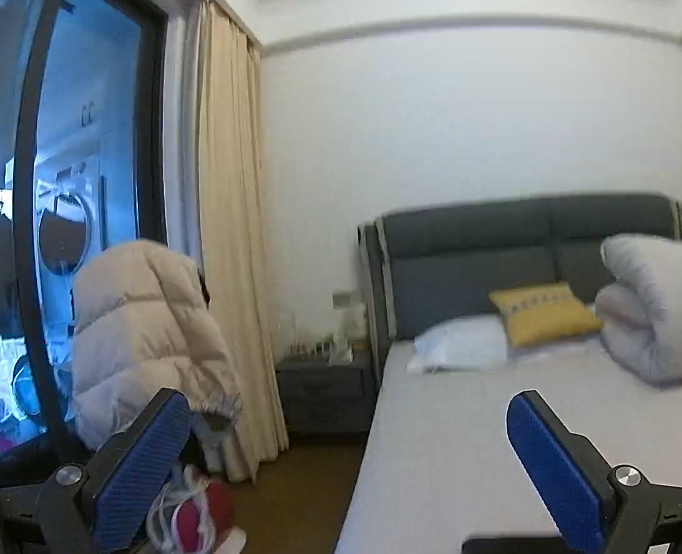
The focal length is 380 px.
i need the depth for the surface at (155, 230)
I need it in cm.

176 cm

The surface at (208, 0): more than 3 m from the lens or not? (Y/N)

N

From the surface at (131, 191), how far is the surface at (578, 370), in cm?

222 cm

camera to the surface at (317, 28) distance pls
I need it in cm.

250 cm

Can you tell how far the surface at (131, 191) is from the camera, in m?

1.73 m

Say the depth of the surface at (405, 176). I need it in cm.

245 cm

